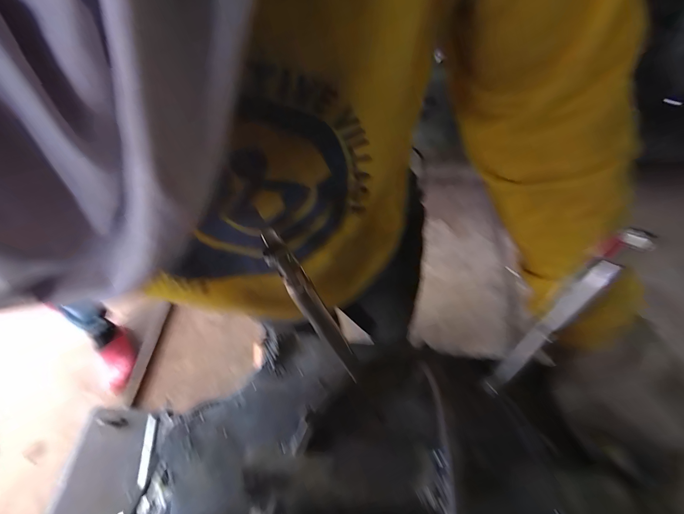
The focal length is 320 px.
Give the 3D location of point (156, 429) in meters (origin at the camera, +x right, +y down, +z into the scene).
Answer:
(-0.339, 0.314, 0.577)

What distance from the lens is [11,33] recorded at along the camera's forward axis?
0.301 ft

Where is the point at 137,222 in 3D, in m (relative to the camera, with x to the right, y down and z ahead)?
(-0.082, -0.014, 0.126)

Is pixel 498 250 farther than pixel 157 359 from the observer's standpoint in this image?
Yes

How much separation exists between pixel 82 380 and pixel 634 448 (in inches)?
59.50

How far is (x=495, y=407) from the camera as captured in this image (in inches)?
12.03

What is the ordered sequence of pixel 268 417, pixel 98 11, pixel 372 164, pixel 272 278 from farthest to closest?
pixel 268 417
pixel 272 278
pixel 372 164
pixel 98 11

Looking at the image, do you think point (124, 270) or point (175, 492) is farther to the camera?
point (175, 492)

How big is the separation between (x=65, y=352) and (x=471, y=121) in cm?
150.0

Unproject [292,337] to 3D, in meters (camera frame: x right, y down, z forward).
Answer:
(-0.054, 0.086, 0.340)

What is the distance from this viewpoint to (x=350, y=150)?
20.1 cm

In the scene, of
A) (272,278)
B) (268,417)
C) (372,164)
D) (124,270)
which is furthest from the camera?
(268,417)

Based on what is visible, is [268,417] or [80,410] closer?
[268,417]

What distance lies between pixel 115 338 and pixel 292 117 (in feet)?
4.420

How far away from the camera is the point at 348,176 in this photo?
218mm

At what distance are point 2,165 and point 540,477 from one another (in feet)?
1.312

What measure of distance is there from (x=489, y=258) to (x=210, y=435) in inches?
52.62

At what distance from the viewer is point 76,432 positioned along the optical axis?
41.41 inches

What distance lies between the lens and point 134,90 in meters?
0.093

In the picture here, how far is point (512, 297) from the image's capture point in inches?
49.28

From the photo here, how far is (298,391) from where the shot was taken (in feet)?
1.037

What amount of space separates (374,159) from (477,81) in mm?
95

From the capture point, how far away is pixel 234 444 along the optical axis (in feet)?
0.976
